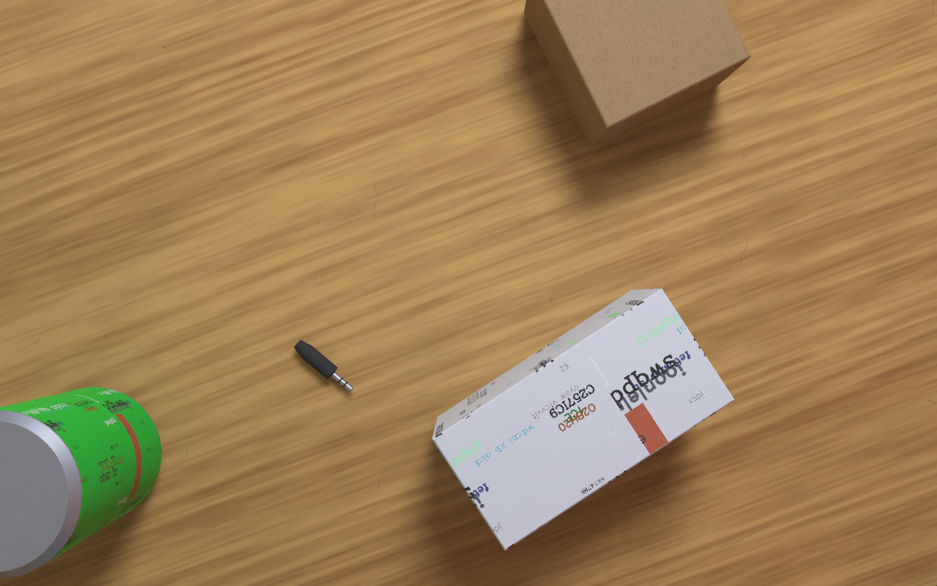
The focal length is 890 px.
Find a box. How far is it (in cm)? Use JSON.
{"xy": [579, 413], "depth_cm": 41.6}
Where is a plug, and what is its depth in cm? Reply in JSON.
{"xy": [320, 363], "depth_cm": 48.7}
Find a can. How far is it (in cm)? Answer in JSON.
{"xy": [70, 471], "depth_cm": 38.7}
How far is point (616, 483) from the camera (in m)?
0.495
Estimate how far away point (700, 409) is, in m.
0.416
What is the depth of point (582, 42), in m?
0.438
